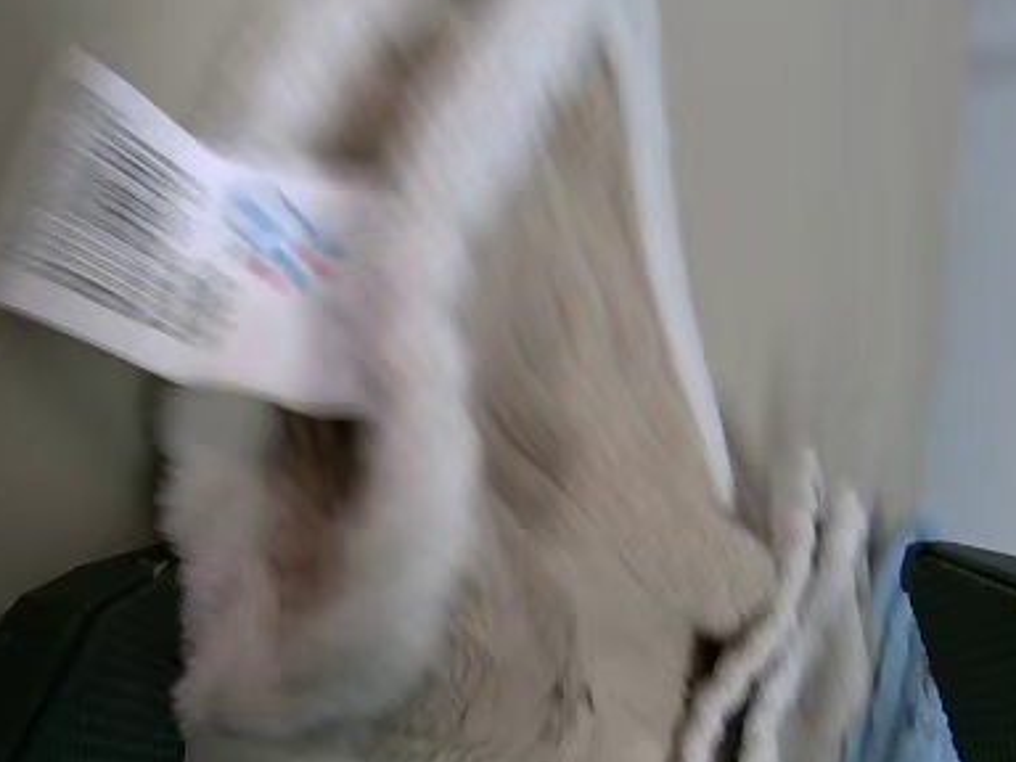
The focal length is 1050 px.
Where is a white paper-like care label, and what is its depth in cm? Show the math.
Pixel: (199, 263)
Edge pixels: (13, 167), (347, 314)
Size in the image = √((347 − 13)² + (314 − 167)²) = 365 px
Actual size ≈ 3.0 cm
Distance = focal length × actual size ÷ size in the image = 1050 × 3.0 ÷ 365 = 8.6 cm
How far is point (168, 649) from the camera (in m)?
0.083
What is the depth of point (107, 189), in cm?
8.1
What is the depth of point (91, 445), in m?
0.089
